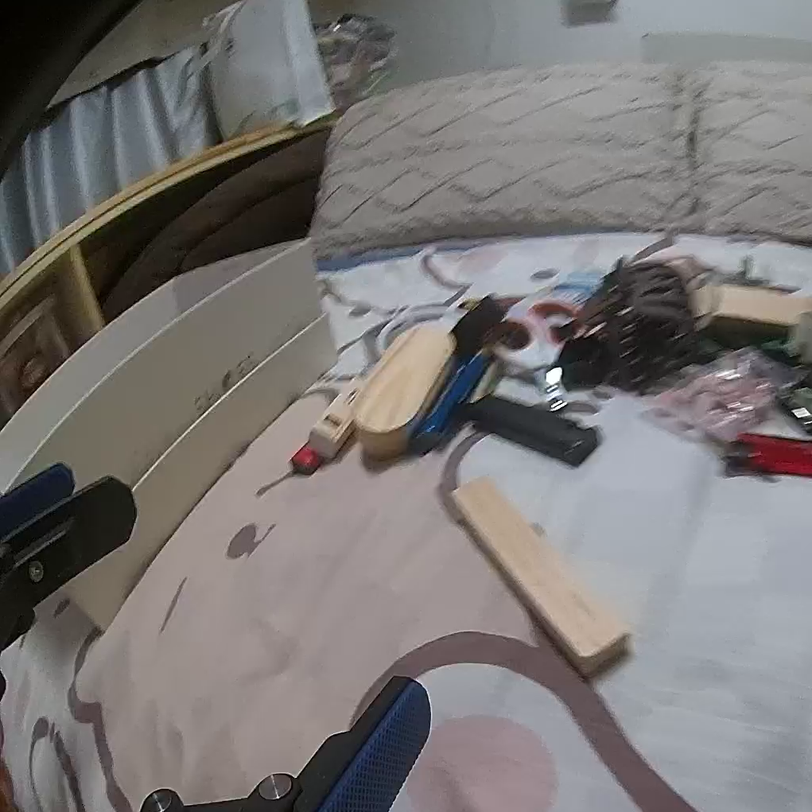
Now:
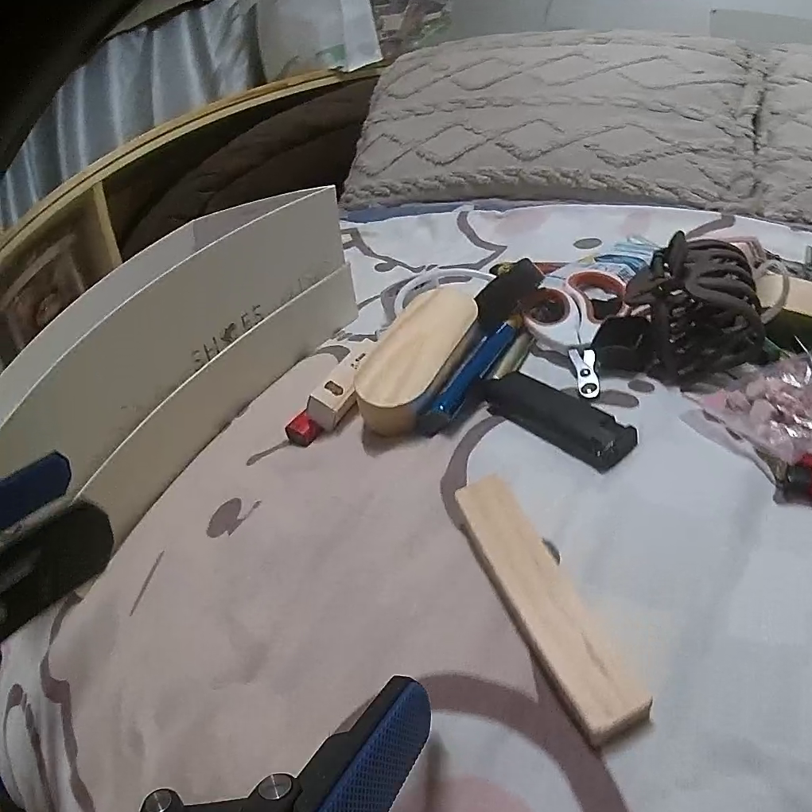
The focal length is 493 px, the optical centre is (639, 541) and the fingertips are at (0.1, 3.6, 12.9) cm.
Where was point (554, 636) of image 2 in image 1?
[547, 593]
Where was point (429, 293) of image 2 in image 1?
[407, 332]
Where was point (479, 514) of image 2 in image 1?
[474, 508]
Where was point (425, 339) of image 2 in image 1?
[411, 371]
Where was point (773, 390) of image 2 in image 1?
[712, 384]
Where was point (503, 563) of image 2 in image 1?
[498, 543]
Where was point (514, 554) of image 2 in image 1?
[507, 536]
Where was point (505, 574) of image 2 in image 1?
[501, 551]
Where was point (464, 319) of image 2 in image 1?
[442, 352]
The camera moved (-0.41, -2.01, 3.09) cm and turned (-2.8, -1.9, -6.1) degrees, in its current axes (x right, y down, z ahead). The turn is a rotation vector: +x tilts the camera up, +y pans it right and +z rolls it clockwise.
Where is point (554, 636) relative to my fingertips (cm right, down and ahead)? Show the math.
In image 1: (547, 593)
Lens distortion: small
Corrected for the turn = (547, 593) rotated by (2.8, 1.9, 6.1) degrees = (560, 559)
Shift in y = 559 − 636 = -77 px
Pixels from centre = 559 − 541 = 18 px
Depth = (focal length × move down − pixels from centre × move ahead) ÷ shift = (493 × (-2.01) − 18 × 3.09) ÷ (-77) = (-990.93 − 55.62) ÷ (-77) = -1046.55 ÷ (-77) = 13.6 cm
Right of the camera = (x − centre x) × depth ÷ focal length = (554 − 639) × 13.6 ÷ 493 = -2.3 cm
Down from the camera = (y − centre y) × depth ÷ focal length = (636 − 541) × 13.6 ÷ 493 = 2.6 cm
Offset = (right, down, depth) − fingertips = (-2.3, 2.6, 13.6) − (0.1, 3.6, 12.9) = (-2.4, -1.0, 0.7) cm
Between the fingers? maybe
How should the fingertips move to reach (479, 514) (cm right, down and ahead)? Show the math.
In image 1: (474, 508)
Lens distortion: small
Corrected for the turn = (474, 508) rotated by (2.8, 1.9, 6.1) degrees = (497, 468)
Shift in y = 468 − 514 = -46 px
Pixels from centre = 468 − 541 = -73 px
Depth = (focal length × move down − pixels from centre × move ahead) ÷ shift = (493 × (-2.01) − (-73) × 3.09) ÷ (-46) = (-990.93 − (-225.57)) ÷ (-46) = -765.36 ÷ (-46) = 16.6 cm
Right of the camera ≈ -5.6 cm
Down from the camera ≈ -0.9 cm
Offset = (right, down, depth) − fingertips = (-5.6, -0.9, 16.6) − (0.1, 3.6, 12.9) = (-5.7, -4.5, 3.7) cm
Between the fingers? no
